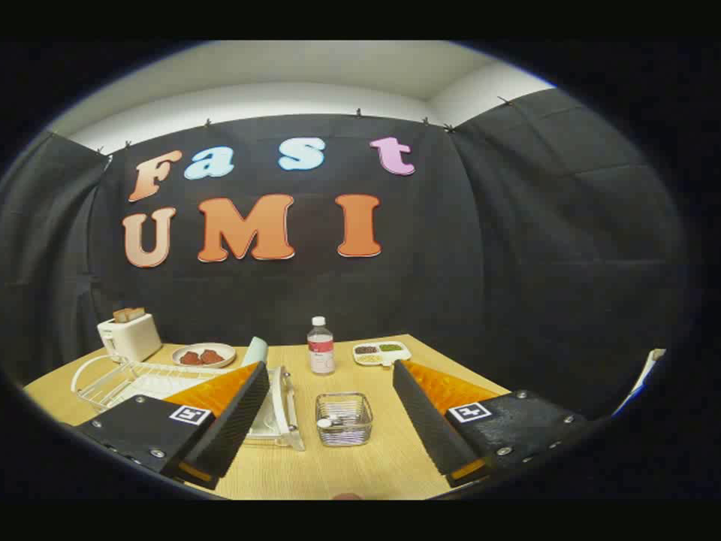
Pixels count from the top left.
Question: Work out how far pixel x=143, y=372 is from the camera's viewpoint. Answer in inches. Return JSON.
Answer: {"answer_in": 15.9}

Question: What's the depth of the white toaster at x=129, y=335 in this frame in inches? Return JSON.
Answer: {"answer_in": 17.2}

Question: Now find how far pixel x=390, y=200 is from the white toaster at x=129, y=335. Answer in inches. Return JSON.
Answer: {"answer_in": 39.4}

